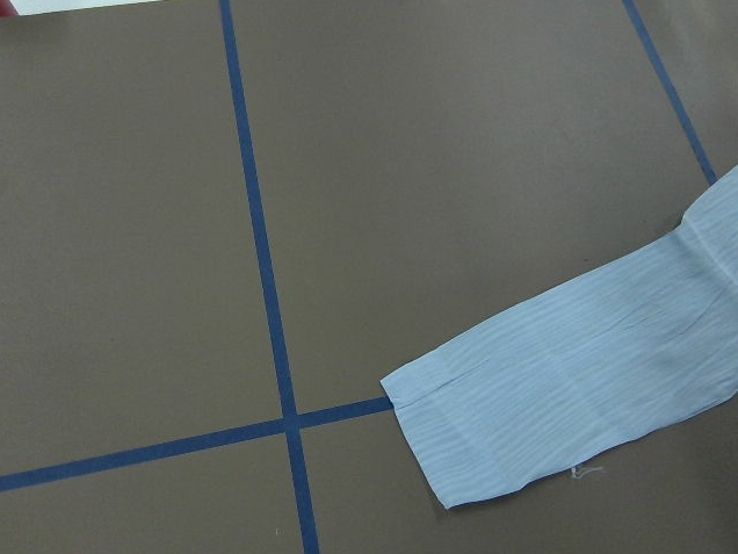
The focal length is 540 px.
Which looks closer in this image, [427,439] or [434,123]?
[427,439]

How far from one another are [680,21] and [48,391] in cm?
65.9

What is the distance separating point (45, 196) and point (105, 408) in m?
0.178

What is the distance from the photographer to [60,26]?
483 millimetres

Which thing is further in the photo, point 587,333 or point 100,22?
point 100,22

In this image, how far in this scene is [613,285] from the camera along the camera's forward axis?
1.436ft

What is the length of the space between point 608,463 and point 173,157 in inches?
16.25

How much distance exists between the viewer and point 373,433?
1.262ft

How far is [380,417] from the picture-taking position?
38.9 centimetres

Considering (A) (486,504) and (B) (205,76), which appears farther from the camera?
(B) (205,76)

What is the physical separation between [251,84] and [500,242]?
25.7cm

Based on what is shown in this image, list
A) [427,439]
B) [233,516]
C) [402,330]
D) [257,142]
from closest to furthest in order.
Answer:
1. [233,516]
2. [427,439]
3. [402,330]
4. [257,142]

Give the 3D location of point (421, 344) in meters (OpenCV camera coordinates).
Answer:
(0.040, 0.051, 0.410)

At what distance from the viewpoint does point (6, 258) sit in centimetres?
40.7

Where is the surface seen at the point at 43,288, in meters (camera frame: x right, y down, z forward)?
(-0.242, 0.009, 0.402)

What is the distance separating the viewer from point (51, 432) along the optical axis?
368mm

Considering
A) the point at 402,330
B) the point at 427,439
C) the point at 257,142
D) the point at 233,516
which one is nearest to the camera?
the point at 233,516

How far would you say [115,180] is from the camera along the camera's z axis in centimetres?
43.6

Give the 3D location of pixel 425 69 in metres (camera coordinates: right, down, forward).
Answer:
(0.052, -0.191, 0.498)

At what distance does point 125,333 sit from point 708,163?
514 millimetres

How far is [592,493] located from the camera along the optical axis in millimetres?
382

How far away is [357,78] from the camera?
19.24 inches

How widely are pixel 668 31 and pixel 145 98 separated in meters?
0.505
